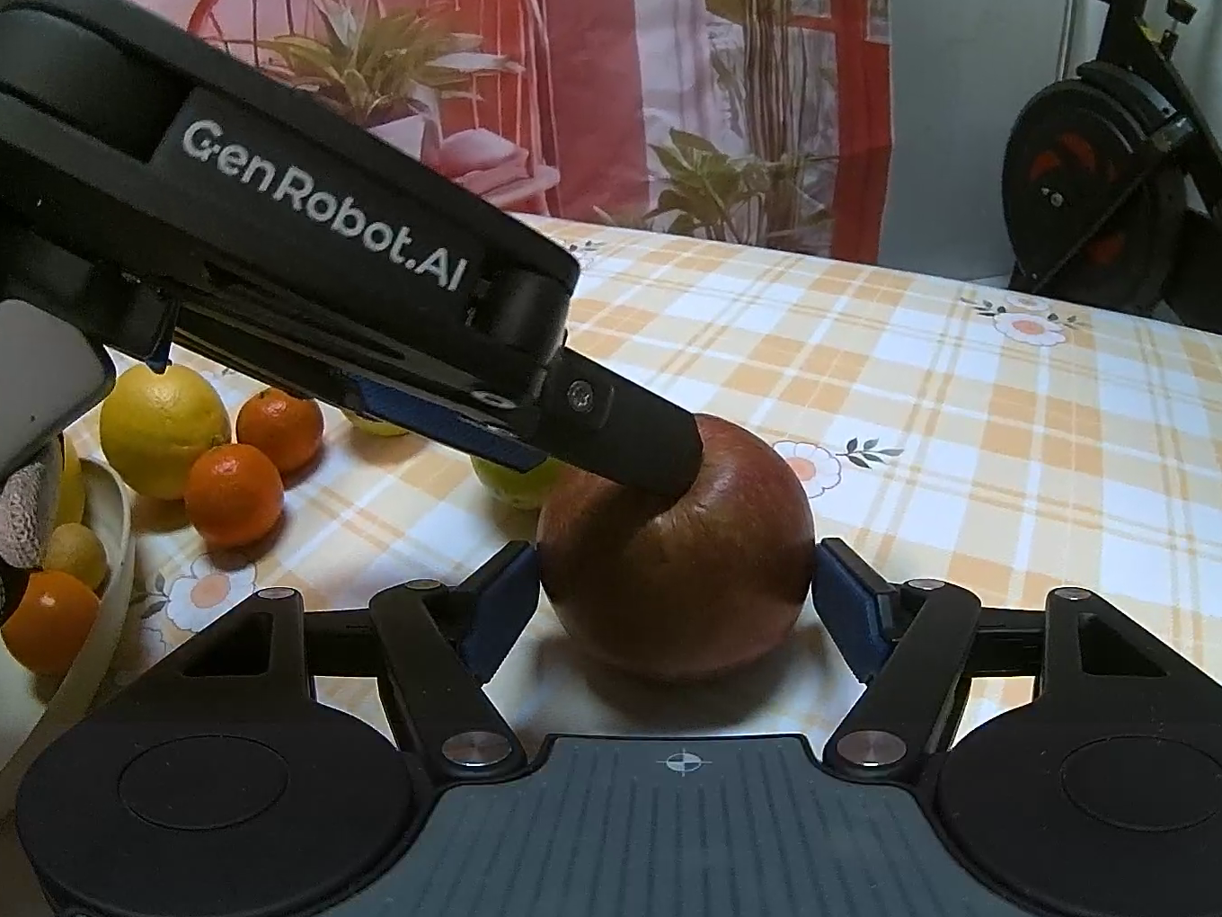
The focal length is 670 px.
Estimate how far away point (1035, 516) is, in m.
0.19
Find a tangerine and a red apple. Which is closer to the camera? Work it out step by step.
Tangerine: at (234, 482), depth ≈ 19.0 cm
Red apple: at (694, 588), depth ≈ 12.2 cm
Comparison: 12.2 < 19.0
Answer: red apple
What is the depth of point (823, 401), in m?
0.26
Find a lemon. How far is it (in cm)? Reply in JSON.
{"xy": [159, 421], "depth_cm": 19.9}
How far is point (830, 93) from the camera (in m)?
0.83
